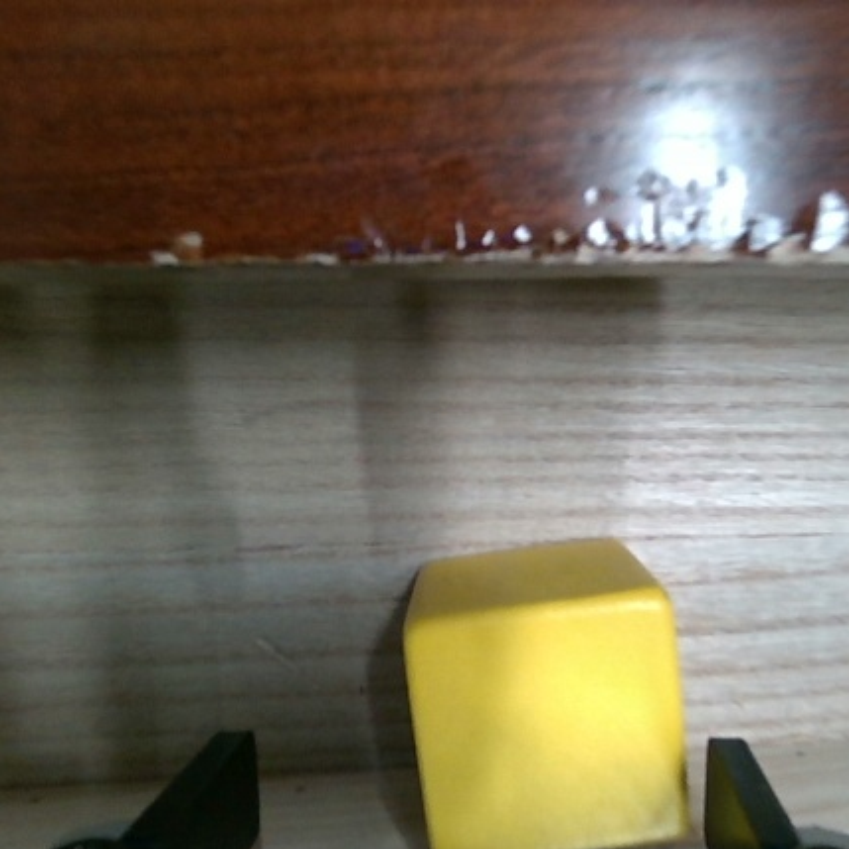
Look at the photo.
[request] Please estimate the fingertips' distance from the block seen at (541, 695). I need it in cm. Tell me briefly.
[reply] The fingertips are 3.6 cm from the block seen at (541, 695).
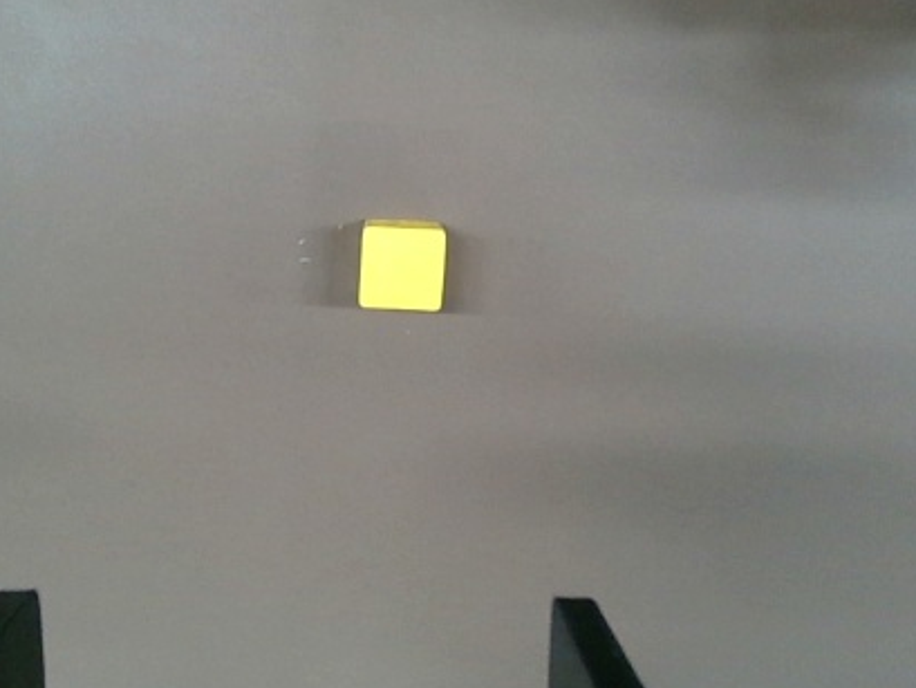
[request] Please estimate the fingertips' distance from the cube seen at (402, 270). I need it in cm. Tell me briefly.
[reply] The fingertips are 35.4 cm from the cube seen at (402, 270).
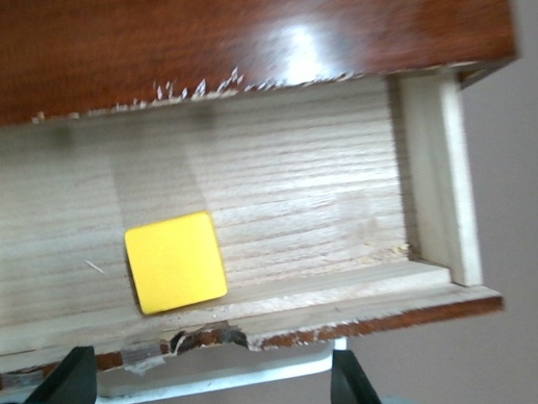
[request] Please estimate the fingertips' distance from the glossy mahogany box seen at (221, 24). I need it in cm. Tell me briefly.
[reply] The fingertips are 14.7 cm from the glossy mahogany box seen at (221, 24).
